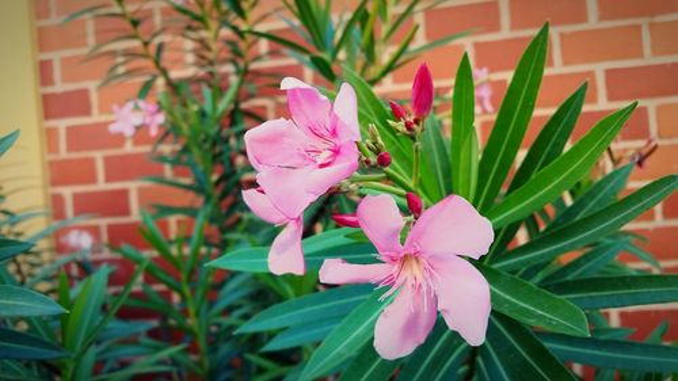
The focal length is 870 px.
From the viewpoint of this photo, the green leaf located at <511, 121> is 40.2 cm away.
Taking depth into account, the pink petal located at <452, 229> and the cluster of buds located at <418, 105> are 6.6 cm apart.
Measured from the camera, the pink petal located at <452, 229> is 30.8 cm away.
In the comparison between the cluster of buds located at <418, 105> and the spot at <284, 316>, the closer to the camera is the cluster of buds located at <418, 105>.
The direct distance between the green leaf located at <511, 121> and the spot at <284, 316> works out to 15.4 cm.
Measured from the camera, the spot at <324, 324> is 46.5 cm away.
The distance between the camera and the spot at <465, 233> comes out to 30.7 cm.
